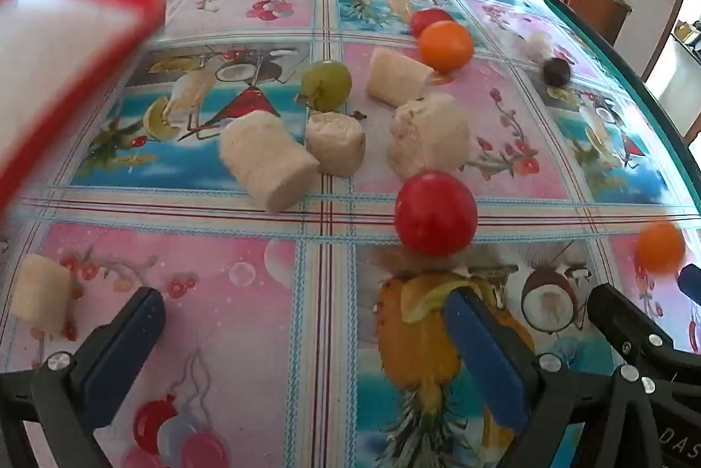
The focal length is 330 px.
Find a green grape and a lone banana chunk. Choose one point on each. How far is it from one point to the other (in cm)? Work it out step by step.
Green grape: pixel (326, 83), depth ≈ 15.3 cm
Lone banana chunk: pixel (43, 292), depth ≈ 9.9 cm
Gap in the image plane ≈ 14.7 cm
Depth gap = 15.3 − 9.9 = 5.4 cm
Total distance = √(gap in the image plane² + depth gap²) = √(14.7² + 5.4²) = 15.7 cm
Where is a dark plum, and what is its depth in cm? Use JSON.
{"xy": [557, 70], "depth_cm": 18.8}
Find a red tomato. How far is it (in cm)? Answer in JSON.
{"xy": [435, 213], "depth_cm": 10.6}
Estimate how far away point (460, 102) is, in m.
0.177
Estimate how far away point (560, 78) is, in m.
0.190
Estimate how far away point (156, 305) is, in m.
0.100
